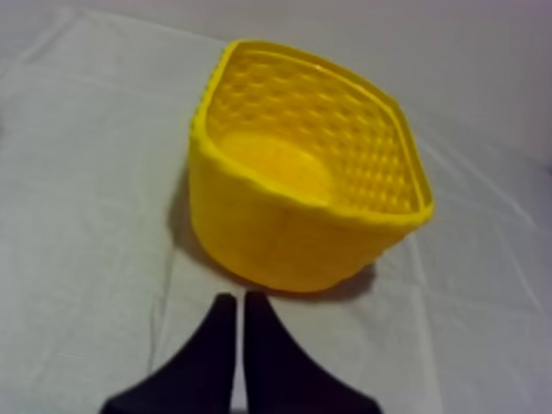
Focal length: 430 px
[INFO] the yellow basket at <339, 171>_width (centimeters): 16.1
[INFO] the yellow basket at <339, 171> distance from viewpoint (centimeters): 43.8
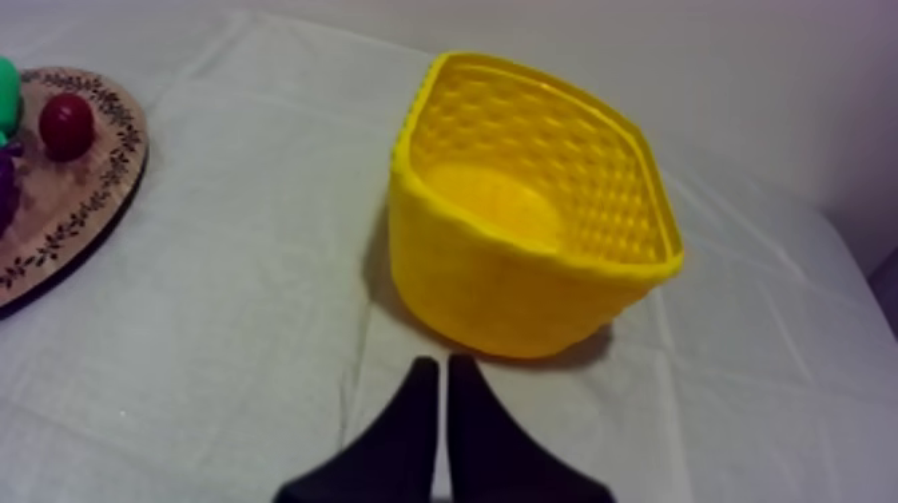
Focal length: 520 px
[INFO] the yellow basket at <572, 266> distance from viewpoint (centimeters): 25.0
